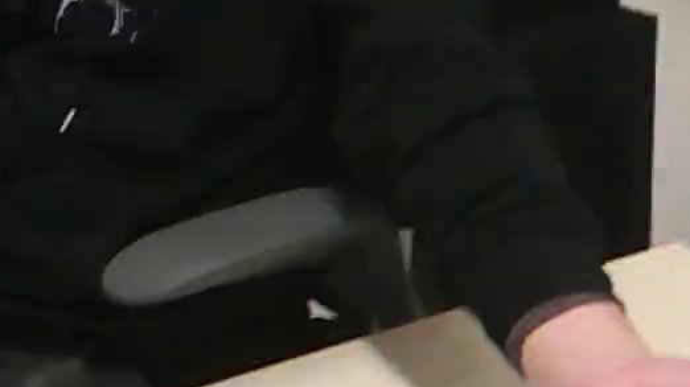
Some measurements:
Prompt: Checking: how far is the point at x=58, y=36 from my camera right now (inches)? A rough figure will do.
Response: 36 in

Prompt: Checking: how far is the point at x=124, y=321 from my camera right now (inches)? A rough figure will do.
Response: 36 in

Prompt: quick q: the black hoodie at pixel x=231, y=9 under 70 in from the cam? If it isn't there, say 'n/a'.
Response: yes

